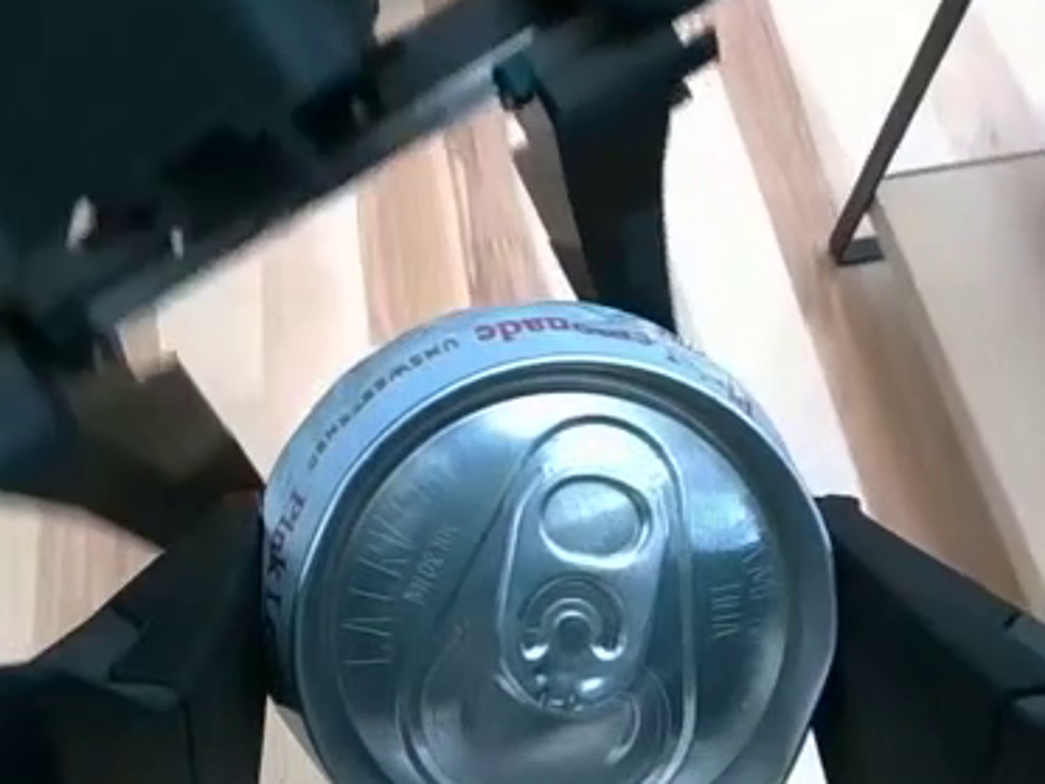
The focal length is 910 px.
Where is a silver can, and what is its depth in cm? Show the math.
Location: (549, 566)
Edge pixels: (268, 602), (830, 590)
Apparent size = sqrt((830 - 268)**2 + (602 - 590)**2) = 562 px
Actual size ~ 5.4 cm
Distance = focal length * actual size / apparent size = 910 * 5.4 / 562 = 8.7 cm
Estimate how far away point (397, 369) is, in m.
0.09
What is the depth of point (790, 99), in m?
0.42
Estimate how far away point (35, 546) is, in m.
0.35
